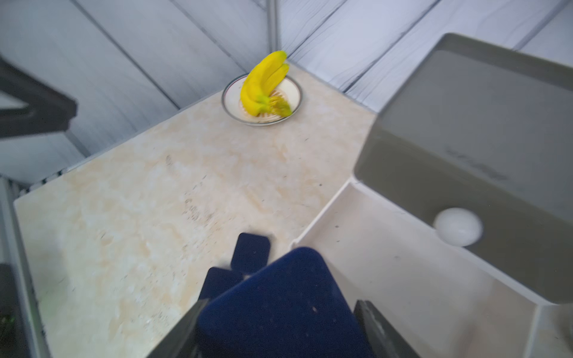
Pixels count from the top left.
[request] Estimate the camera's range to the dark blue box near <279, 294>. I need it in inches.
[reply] 3.1 inches
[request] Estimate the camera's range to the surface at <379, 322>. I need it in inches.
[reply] 3.0 inches
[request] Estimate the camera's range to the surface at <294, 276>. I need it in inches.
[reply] 3.2 inches
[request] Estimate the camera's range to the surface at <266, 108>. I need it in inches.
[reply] 17.6 inches
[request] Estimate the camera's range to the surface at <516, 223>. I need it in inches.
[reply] 5.4 inches
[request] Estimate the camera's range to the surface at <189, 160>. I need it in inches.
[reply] 16.8 inches
